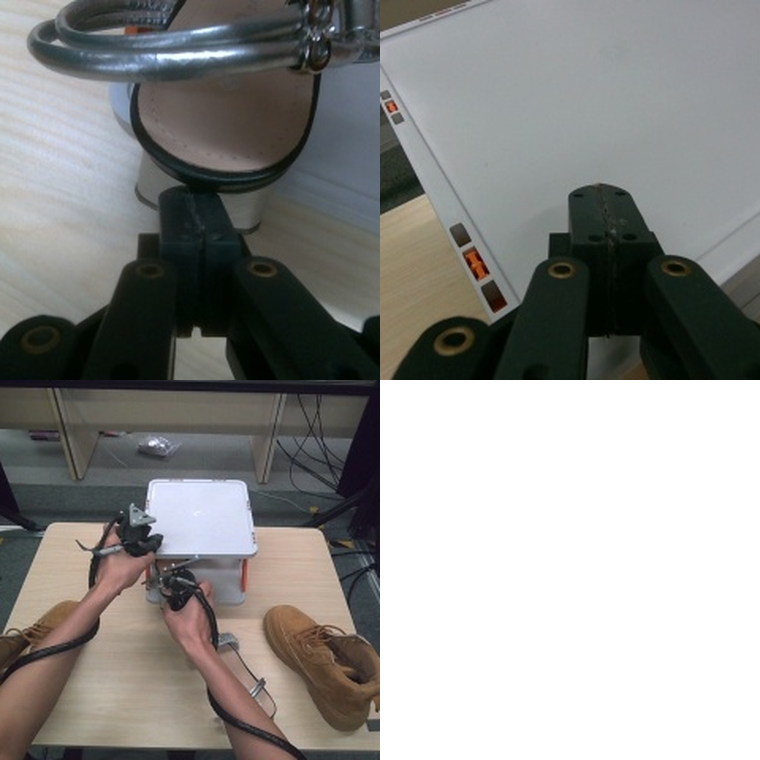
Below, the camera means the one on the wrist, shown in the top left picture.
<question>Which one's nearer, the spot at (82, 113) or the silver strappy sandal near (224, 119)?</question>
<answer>The silver strappy sandal near (224, 119).</answer>
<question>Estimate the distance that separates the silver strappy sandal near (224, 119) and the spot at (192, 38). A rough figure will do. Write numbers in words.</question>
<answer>Four centimetres.</answer>
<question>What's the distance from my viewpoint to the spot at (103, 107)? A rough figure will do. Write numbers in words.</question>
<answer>Seventeen centimetres.</answer>
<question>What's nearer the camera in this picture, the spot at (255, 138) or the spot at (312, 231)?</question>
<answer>The spot at (255, 138).</answer>
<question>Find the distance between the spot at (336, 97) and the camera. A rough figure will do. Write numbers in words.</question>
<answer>Seventeen centimetres.</answer>
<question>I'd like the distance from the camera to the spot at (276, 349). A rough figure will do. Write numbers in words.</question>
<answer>Six centimetres.</answer>
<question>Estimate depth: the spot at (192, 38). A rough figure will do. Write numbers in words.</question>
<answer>Seven centimetres.</answer>
